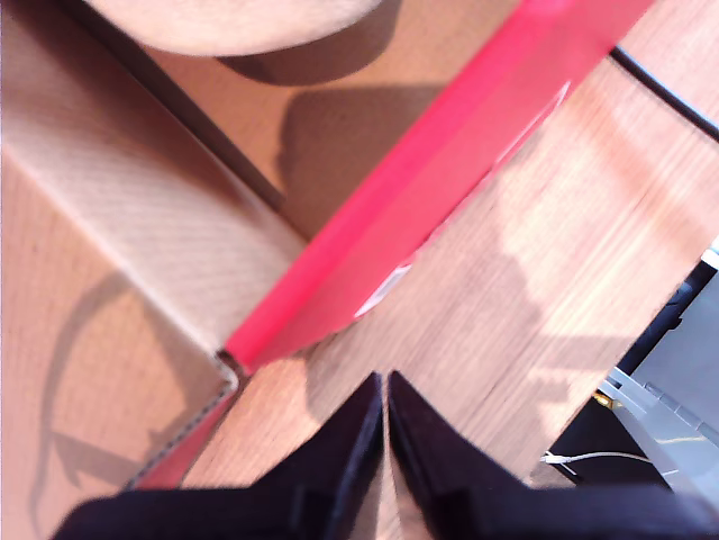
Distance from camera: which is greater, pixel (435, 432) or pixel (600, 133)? Pixel (600, 133) is farther.
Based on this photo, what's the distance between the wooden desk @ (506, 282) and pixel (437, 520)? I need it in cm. Best guess: 12.9 centimetres.
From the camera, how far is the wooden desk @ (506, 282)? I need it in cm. 19.1 centimetres or so.
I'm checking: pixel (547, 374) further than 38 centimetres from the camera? No
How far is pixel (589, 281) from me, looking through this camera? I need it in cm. Estimated at 18.6 centimetres.
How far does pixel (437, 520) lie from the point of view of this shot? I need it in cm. The camera is 7.3 centimetres from pixel (437, 520).
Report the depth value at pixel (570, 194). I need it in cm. Around 18.6 centimetres.
